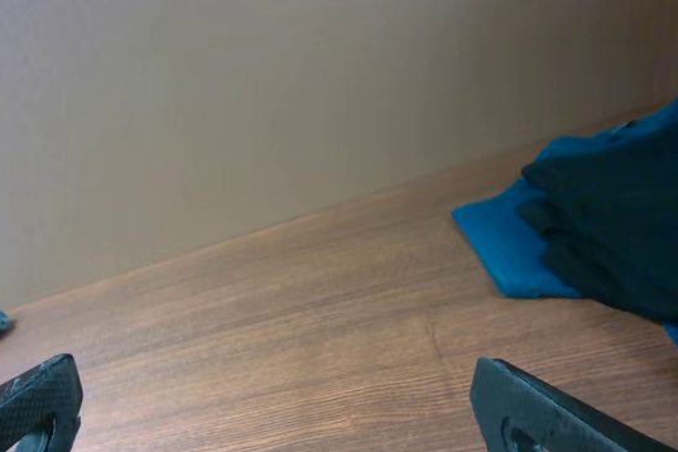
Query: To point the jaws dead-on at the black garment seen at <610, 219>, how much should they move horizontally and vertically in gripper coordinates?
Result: right by 247 millimetres, down by 53 millimetres
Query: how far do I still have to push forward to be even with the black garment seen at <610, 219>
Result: 215 millimetres
